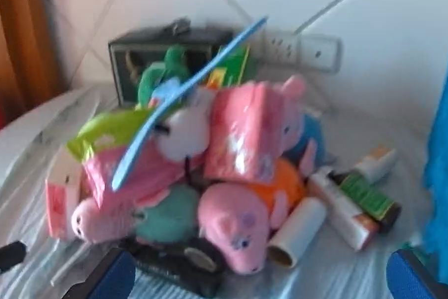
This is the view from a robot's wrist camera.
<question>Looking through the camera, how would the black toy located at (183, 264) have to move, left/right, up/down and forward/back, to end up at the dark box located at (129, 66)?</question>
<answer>Left 0.197 metres, then up 0.334 metres, then forward 0.258 metres.</answer>
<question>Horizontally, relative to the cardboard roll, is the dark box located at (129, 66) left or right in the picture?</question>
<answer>Left.</answer>
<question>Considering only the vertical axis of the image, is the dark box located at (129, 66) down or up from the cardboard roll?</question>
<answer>Up.</answer>
